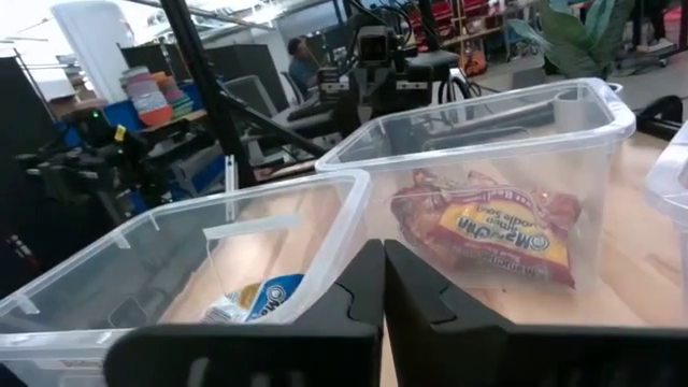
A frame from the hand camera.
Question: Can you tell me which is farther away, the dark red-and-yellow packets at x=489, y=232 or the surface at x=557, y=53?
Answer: The surface at x=557, y=53.

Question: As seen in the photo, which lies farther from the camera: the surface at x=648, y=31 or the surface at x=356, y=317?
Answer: The surface at x=648, y=31.

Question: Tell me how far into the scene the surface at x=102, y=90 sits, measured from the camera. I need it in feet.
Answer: 11.6 feet.

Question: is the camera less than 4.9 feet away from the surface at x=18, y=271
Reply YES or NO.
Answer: NO.

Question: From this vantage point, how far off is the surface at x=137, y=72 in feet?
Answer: 8.0 feet.

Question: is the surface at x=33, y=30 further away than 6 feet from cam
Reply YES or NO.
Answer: YES.

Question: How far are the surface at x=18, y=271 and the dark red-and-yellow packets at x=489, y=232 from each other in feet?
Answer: 11.8 feet.

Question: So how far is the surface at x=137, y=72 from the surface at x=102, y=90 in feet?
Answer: 5.1 feet.

